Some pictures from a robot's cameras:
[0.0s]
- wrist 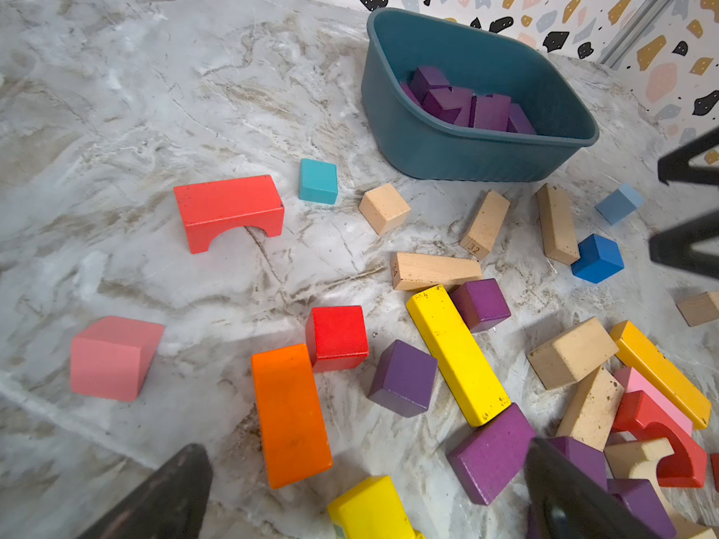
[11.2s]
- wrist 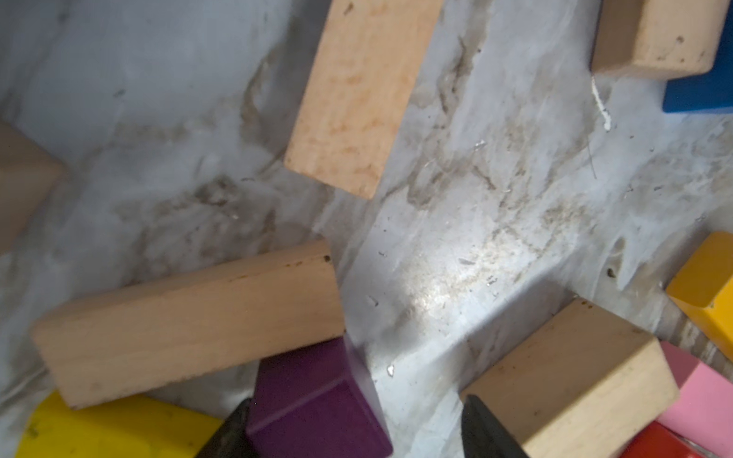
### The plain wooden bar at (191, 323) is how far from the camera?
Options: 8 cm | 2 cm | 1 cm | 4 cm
8 cm

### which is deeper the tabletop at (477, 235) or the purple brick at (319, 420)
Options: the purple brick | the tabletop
the tabletop

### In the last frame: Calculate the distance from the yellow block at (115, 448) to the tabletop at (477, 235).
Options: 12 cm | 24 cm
12 cm

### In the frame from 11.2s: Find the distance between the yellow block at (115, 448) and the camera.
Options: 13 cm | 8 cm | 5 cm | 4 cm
8 cm

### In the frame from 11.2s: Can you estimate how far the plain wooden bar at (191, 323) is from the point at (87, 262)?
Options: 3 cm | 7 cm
3 cm

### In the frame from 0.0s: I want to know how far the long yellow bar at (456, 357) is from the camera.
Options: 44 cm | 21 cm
21 cm

